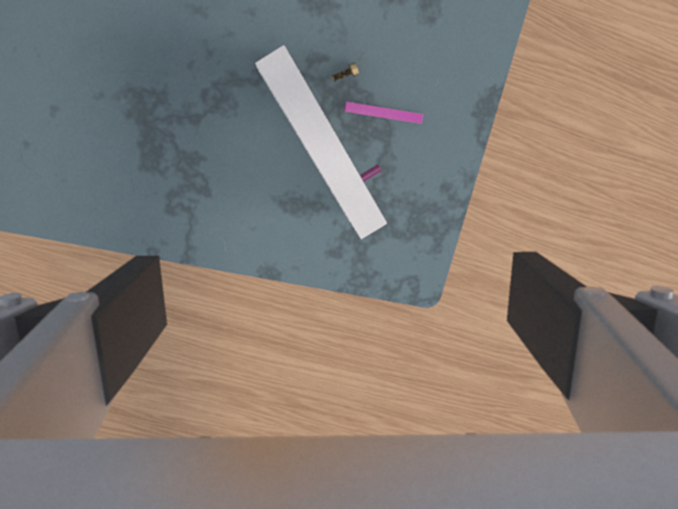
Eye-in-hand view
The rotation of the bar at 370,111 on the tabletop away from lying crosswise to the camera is 9 degrees.
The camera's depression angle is 72 degrees.
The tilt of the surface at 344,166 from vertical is 90 degrees.
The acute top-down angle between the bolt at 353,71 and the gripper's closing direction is 22 degrees.
